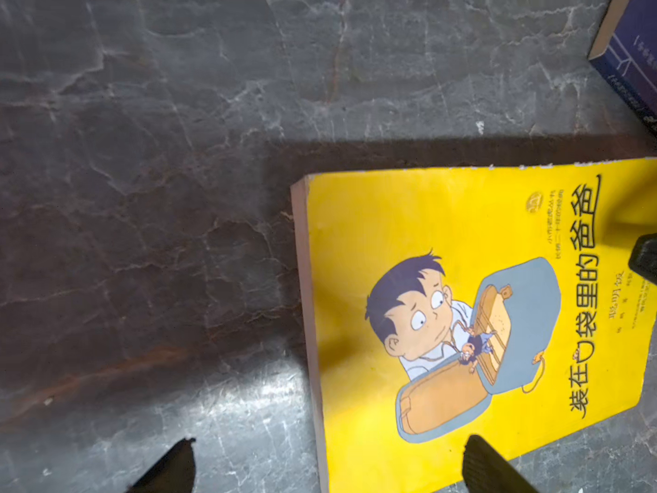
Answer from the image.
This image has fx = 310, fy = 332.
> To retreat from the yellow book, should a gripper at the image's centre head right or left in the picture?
Left.
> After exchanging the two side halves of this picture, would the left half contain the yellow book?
Yes.
